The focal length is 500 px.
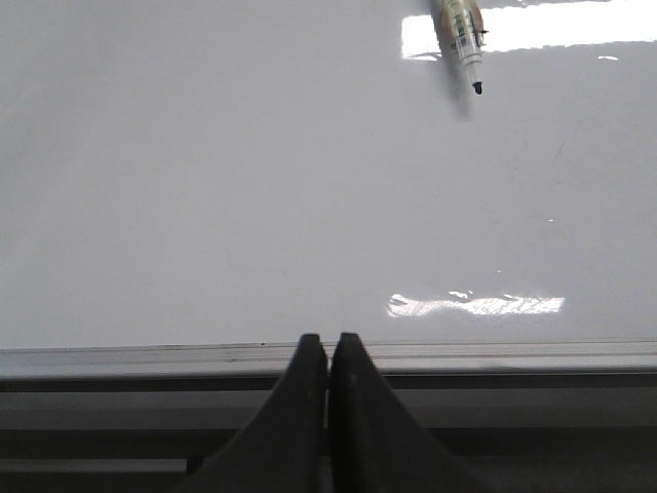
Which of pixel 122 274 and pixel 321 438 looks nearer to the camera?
pixel 321 438

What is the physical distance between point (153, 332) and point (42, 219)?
0.111 metres

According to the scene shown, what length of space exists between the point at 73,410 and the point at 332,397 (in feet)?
1.024

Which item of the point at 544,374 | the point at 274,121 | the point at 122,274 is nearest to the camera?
the point at 544,374

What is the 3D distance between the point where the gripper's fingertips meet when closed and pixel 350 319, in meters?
0.214

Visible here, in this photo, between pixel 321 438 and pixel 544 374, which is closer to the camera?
pixel 321 438

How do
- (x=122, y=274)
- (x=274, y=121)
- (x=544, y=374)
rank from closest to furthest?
1. (x=544, y=374)
2. (x=122, y=274)
3. (x=274, y=121)

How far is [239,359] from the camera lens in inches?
12.69

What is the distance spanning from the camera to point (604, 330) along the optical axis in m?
0.321

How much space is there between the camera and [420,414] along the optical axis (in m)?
0.342

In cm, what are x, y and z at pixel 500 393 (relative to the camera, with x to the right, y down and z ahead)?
(10.9, 10.7, 32.5)

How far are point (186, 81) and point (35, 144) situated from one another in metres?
0.114

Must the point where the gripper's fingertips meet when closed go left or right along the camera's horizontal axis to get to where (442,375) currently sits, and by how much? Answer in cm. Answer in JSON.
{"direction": "right", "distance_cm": 7.1}

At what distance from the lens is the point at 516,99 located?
1.174 ft

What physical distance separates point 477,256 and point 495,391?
0.283ft

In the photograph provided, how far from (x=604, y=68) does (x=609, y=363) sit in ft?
0.663

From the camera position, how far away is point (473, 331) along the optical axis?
0.324 m

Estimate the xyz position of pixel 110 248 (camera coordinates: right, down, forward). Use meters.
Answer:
(-0.147, 0.015, 0.343)

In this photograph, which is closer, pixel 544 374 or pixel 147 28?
pixel 544 374

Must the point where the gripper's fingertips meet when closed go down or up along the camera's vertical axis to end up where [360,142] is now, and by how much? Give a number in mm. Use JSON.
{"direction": "up", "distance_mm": 92}

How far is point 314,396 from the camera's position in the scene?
8.5 centimetres

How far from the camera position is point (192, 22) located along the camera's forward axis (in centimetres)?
38.2

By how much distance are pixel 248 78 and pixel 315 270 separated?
0.490 ft

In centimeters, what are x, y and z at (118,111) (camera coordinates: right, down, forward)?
(-15.1, -8.2, 36.5)

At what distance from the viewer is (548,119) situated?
353 mm

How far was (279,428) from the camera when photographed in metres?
0.075

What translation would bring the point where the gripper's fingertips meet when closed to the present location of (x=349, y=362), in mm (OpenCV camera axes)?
(4, -7, -19)
